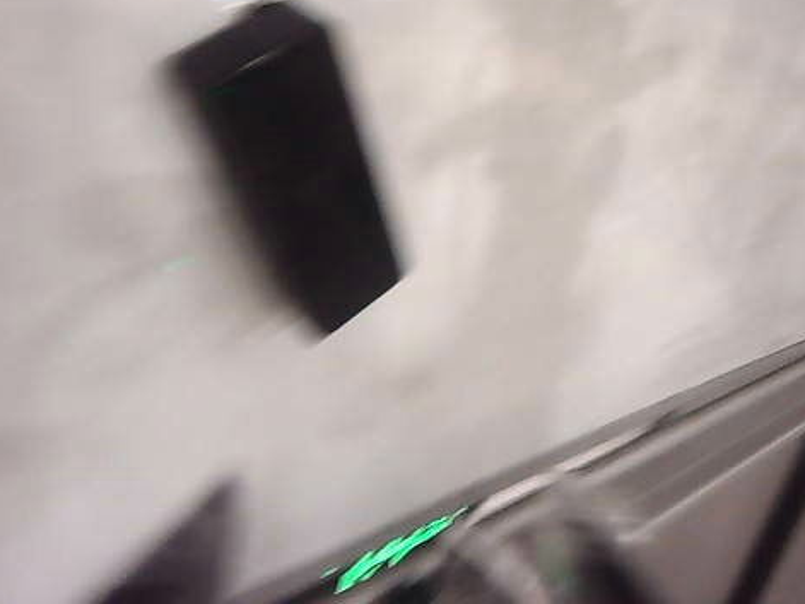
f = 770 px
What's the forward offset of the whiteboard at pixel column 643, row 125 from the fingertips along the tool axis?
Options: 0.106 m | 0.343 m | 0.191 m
0.343 m
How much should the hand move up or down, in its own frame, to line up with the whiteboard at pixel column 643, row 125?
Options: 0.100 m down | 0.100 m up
0.100 m down
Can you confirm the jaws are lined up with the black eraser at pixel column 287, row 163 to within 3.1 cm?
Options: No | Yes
No
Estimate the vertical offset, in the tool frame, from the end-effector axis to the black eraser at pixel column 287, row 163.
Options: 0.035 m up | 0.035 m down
0.035 m down
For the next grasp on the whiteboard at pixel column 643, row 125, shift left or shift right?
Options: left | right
right
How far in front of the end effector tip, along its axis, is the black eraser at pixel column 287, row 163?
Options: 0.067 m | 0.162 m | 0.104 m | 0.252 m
0.162 m
